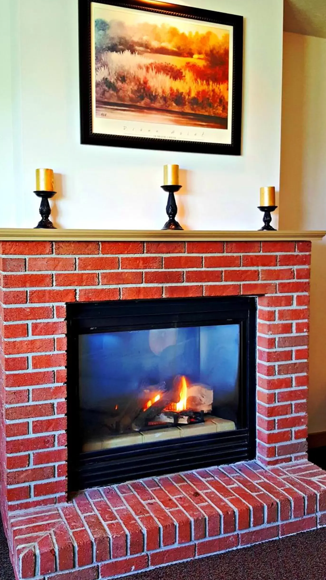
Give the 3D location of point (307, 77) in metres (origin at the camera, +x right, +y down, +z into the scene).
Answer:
(0.83, -1.22, 2.88)

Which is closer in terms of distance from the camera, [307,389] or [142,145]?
[142,145]

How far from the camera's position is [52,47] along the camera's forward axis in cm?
205

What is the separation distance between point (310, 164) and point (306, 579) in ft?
7.01

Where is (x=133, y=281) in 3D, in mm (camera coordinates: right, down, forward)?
(-127, -35, 2120)

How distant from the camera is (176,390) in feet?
7.97

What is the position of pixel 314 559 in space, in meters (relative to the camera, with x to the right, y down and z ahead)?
(0.59, 1.04, 1.94)

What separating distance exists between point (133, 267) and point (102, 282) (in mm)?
143

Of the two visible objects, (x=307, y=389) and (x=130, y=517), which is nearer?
(x=130, y=517)

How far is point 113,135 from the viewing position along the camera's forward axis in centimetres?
216

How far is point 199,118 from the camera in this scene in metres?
2.30

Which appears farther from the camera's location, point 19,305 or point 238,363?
point 238,363

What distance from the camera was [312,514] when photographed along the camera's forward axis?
2140mm

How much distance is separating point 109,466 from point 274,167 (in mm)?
1605

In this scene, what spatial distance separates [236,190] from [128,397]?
1.10 metres

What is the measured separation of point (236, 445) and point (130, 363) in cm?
67

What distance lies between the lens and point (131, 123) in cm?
219

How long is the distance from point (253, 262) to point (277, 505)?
3.45ft

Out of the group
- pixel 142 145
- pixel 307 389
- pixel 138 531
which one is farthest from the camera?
pixel 307 389

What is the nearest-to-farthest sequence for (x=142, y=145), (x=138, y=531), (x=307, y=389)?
(x=138, y=531) → (x=142, y=145) → (x=307, y=389)

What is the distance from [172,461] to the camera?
7.61 ft

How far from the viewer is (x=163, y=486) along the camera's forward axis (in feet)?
7.21

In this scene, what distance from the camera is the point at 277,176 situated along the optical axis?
2470 mm
